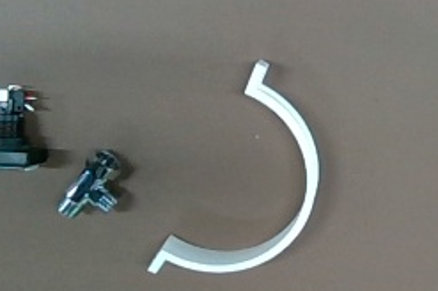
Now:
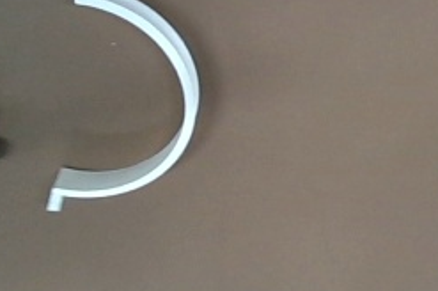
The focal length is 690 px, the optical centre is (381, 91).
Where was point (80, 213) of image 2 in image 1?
[173, 281]
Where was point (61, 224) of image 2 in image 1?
[152, 287]
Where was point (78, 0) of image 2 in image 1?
[248, 91]
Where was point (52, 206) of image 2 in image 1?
[152, 267]
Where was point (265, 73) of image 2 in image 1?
[376, 197]
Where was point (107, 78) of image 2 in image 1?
[241, 165]
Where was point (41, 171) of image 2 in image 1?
[153, 232]
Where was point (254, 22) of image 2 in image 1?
[382, 150]
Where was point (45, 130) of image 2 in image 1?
[171, 196]
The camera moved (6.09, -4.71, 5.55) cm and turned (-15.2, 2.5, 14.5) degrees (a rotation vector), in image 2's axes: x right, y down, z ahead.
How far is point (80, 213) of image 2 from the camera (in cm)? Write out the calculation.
In image 1: (173, 281)
Lens distortion: small
Without the rotation = (173, 281) rotated by (15.2, -2.5, -14.5) degrees = (180, 144)
Parallax in x = 180 - 80 = 100 px
Pixels from centre = 180 - 381 = -201 px
Depth = (focal length × move right - pixels from centre × move ahead) / parallax = (690 × 6.09 - (-201) × 5.55) / 100 = (4202.1 - (-1115.55)) / 100 = 5317.65 / 100 = 53.2 cm
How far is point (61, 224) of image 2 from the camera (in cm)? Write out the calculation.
In image 1: (152, 287)
Lens distortion: small
Without the rotation = (152, 287) rotated by (15.2, -2.5, -14.5) degrees = (162, 154)
Parallax in x = 162 - 61 = 101 px
Pixels from centre = 162 - 381 = -219 px
Depth = (focal length × move right - pixels from centre × move ahead) / parallax = (690 × 6.09 - (-219) × 5.55) / 101 = (4202.1 - (-1215.45)) / 101 = 5417.55 / 101 = 53.6 cm
